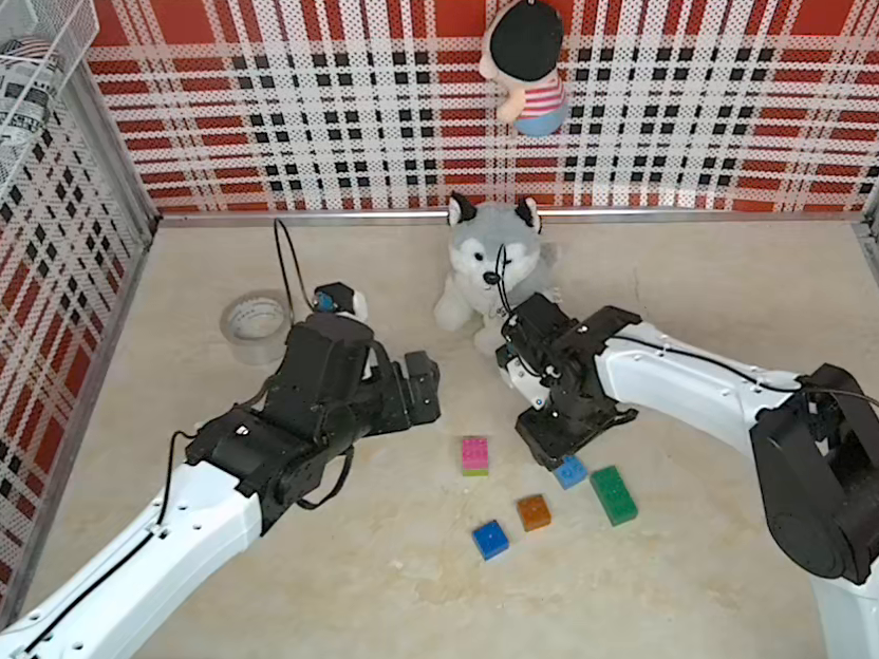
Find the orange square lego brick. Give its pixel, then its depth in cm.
(532, 511), 91.2 cm
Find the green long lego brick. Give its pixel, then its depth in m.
(611, 490), 0.930 m
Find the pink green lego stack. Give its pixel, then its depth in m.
(477, 456), 0.941 m
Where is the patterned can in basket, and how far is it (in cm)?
(22, 81), 78.8 cm
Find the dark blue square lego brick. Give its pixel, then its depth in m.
(490, 539), 0.886 m
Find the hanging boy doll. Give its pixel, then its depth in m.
(523, 50), 0.949 m
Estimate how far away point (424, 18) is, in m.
1.018
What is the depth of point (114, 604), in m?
0.454
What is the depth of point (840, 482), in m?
0.552
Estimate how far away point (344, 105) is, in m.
1.128
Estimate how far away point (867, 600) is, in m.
0.565
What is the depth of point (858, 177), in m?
1.229
